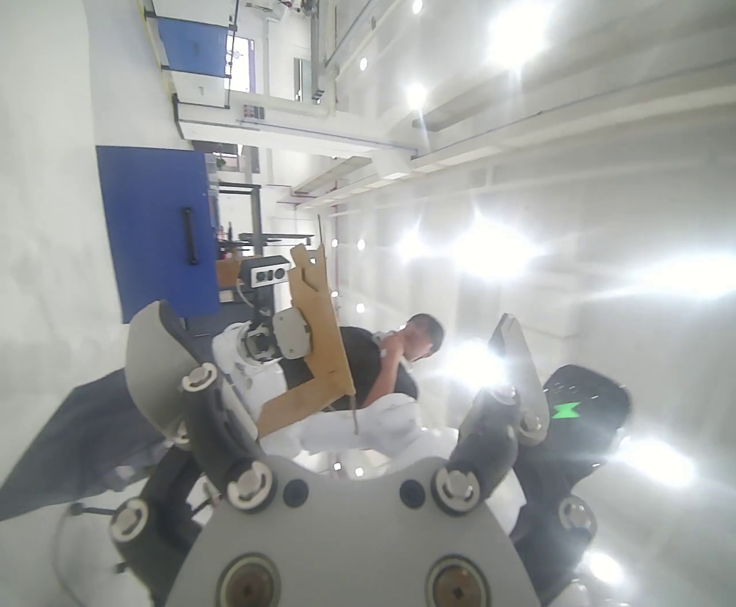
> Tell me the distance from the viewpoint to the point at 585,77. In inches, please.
Roughly 158 inches
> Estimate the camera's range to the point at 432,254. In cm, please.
Roughly 668 centimeters
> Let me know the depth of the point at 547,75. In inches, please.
Roughly 171 inches
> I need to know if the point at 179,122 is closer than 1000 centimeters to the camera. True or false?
True
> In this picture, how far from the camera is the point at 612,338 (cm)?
Roughly 411 centimeters
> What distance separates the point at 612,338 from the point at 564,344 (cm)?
Roughly 73 centimeters
